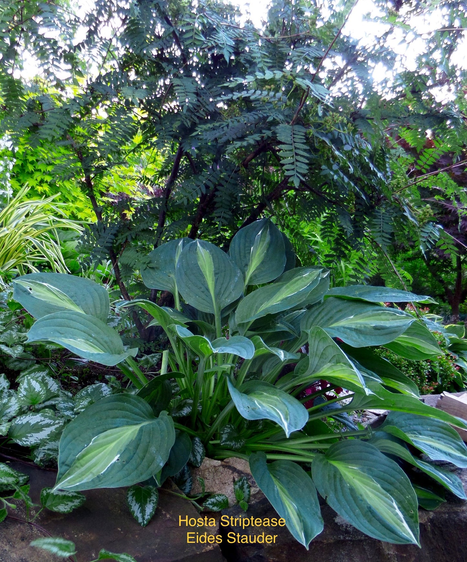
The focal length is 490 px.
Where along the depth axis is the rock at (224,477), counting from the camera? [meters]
Approx. 0.773 m
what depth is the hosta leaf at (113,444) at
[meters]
Approx. 0.624 m
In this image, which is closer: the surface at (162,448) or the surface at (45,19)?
The surface at (162,448)
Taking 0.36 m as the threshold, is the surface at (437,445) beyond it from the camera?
Yes
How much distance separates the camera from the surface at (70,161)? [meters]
Approx. 0.912 m
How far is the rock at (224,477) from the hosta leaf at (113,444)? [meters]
Approx. 0.228 m
